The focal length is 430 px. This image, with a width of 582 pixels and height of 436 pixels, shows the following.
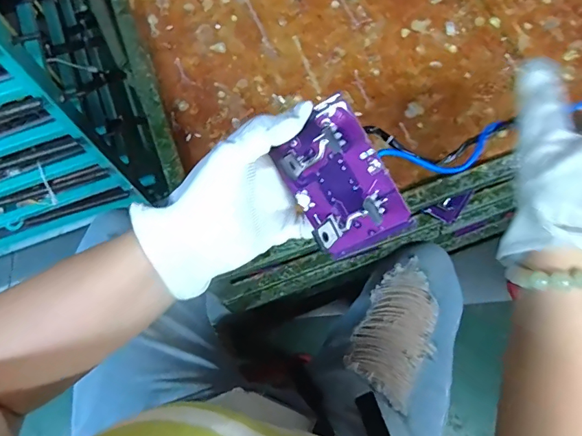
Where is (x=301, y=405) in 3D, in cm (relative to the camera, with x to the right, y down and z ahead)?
(1.3, 22.7, 52.4)

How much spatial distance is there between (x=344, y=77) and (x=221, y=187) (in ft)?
1.01

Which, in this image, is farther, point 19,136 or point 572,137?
point 19,136

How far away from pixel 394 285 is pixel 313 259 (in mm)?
139

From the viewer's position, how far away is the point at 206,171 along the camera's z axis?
0.857ft

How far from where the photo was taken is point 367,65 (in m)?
0.52

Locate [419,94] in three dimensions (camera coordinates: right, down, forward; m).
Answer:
(0.152, -0.146, 0.510)

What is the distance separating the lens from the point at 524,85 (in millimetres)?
299

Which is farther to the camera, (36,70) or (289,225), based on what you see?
(36,70)

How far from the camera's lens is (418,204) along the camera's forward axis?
1.507 feet

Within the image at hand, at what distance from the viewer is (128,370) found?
532 millimetres

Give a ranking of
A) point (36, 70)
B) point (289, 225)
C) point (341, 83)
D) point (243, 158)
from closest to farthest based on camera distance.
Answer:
point (243, 158) < point (289, 225) < point (341, 83) < point (36, 70)

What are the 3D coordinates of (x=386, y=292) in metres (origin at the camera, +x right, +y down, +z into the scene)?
(0.135, 0.106, 0.618)

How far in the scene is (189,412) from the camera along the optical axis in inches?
10.73

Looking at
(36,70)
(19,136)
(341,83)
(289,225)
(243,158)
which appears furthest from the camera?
(19,136)

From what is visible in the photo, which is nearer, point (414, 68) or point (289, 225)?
point (289, 225)

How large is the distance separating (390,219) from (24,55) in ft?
1.70

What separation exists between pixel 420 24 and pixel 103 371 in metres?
0.58

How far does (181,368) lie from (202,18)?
0.44 metres

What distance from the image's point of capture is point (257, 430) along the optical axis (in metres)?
0.27

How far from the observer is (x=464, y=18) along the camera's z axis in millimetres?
544

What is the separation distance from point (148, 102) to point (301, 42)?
199 mm

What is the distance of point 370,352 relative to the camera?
56.8cm
